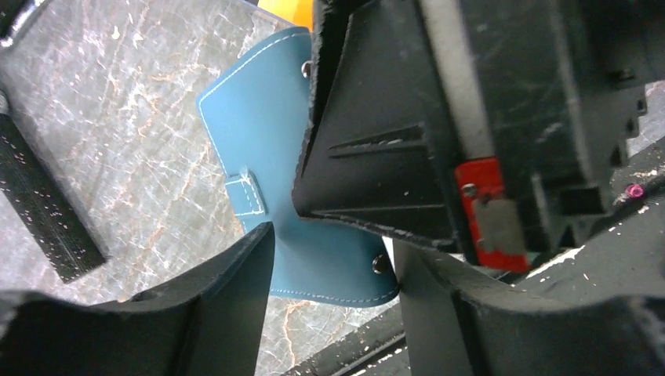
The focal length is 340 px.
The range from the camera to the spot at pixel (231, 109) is fourteen centimetres.
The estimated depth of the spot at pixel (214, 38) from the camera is twenty-nine centimetres.
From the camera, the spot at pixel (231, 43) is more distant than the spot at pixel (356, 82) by nineteen centimetres.
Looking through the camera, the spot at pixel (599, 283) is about twenty-four centimetres away.
